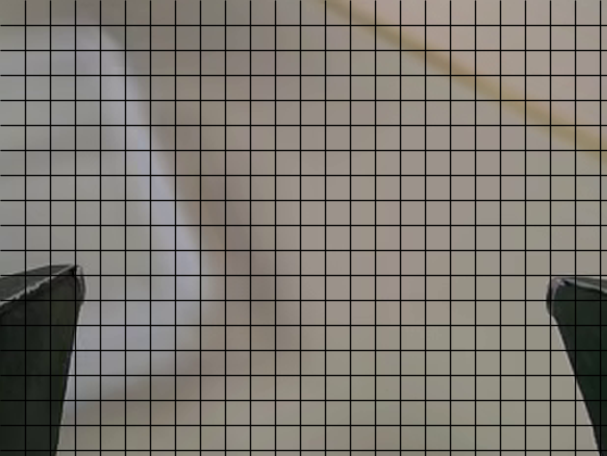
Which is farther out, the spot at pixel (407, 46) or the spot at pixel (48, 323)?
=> spot at pixel (407, 46)
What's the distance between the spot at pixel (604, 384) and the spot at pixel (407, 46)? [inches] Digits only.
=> 9.5
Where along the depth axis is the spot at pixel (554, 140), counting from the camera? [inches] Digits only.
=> 11.6
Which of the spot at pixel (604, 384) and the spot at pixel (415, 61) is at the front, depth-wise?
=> spot at pixel (604, 384)
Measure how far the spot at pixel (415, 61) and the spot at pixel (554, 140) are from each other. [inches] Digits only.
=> 2.4
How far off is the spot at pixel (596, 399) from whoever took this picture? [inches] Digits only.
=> 3.7
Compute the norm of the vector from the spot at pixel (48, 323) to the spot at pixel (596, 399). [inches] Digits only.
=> 2.6
